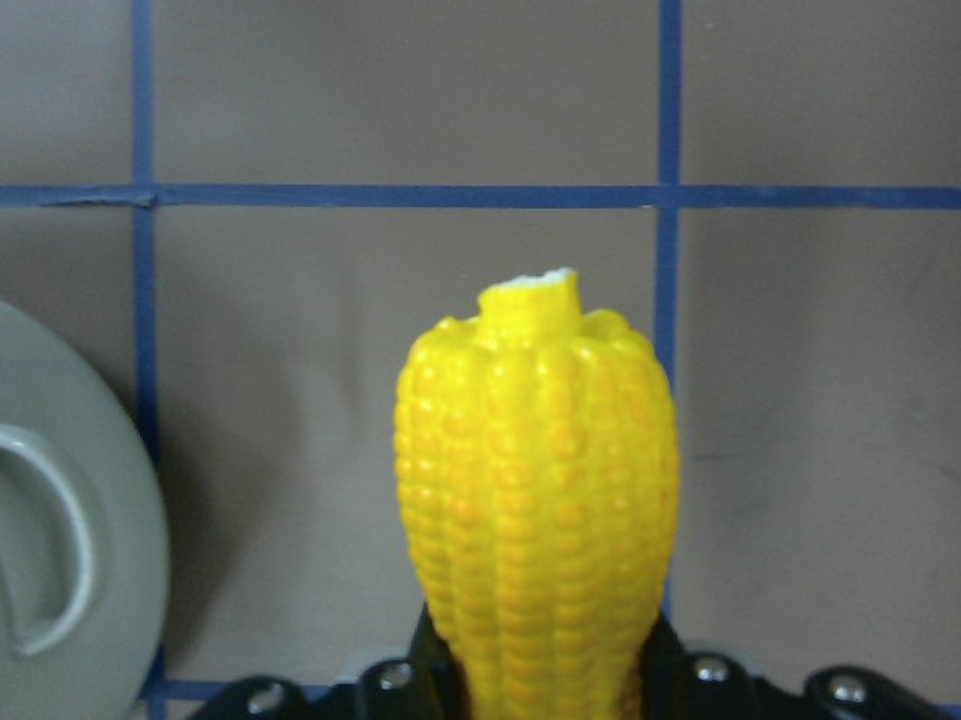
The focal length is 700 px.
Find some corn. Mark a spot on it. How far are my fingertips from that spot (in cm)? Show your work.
Where the fingertips would meet: at (535, 612), depth ≈ 16.0 cm
Corn: at (535, 443), depth ≈ 10.9 cm
Forward = object depth - fingertip depth = 10.9 - 16.0 = -5.1 cm
Right of the fingertips ≈ -0.4 cm
Down from the fingertips ≈ -4.5 cm
Total distance = sqrt(forward^2 + right^2 + down^2) = sqrt((-5.1)^2 + (-0.4)^2 + (-4.5)^2) = 6.8 cm
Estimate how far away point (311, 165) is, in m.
0.34
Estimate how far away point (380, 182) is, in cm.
33.6
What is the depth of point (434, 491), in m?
0.12
